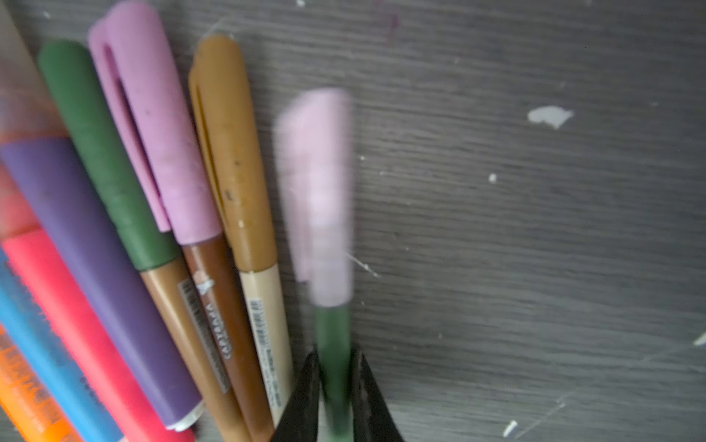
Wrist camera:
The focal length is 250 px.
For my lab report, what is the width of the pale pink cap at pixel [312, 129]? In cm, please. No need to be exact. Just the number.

2

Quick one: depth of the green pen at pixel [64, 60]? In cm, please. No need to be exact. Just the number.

6

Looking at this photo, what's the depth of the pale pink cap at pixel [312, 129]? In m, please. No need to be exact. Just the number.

0.07

